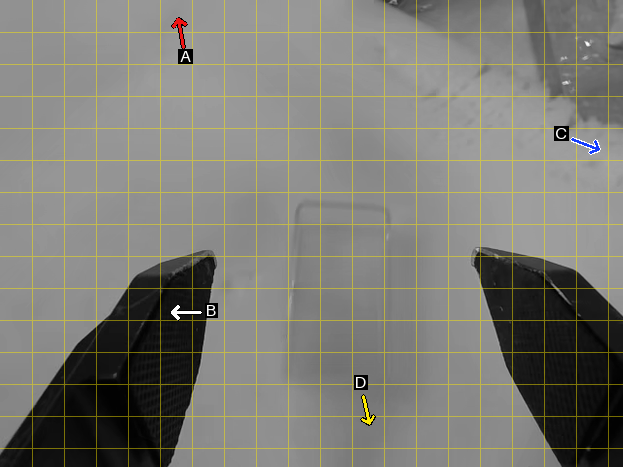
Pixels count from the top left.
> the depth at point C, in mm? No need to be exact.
158 mm
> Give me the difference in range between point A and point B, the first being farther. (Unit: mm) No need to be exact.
121 mm
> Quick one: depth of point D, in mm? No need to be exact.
102 mm
